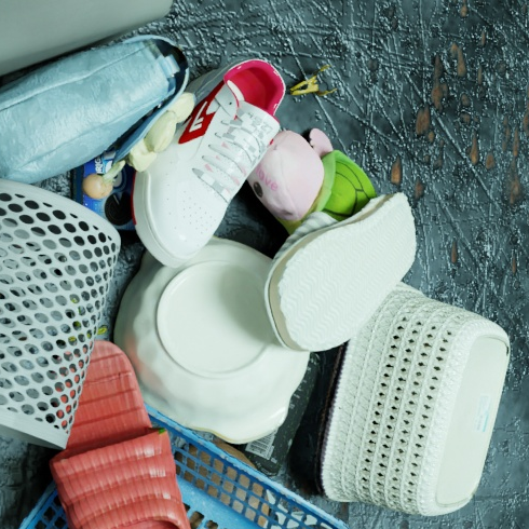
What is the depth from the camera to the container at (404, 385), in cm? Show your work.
Edge pixels: (441, 302), (388, 508)
True size across the line of sight ~ 22.6 cm
Apparent size = sqrt((441 - 388)**2 + (508 - 302)**2) = 213 px
Focal length ~ 990 px
Depth = focal length * true size / apparent size = 990 * 22.6 / 213 = 105.0 cm
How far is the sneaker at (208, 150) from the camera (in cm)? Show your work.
Edge pixels: (270, 63), (146, 250)
True size across the line of sight ~ 20.6 cm
Apparent size = sqrt((270 - 146)**2 + (250 - 63)**2) = 224 px
Depth = focal length * true size / apparent size = 990 * 20.6 / 224 = 91.0 cm
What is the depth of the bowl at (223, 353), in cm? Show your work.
Edge pixels: (226, 239), (226, 442)
True size across the line of sight ~ 18.9 cm
Apparent size = 442 - 239 = 203 px
Depth = focal length * true size / apparent size = 990 * 18.9 / 203 = 92.2 cm
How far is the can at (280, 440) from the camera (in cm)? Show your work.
Edge pixels: (322, 353), (245, 456)
True size across the line of sight ~ 13.3 cm
Apparent size = sqrt((322 - 245)**2 + (456 - 353)**2) = 129 px
Depth = focal length * true size / apparent size = 990 * 13.3 / 129 = 102.1 cm
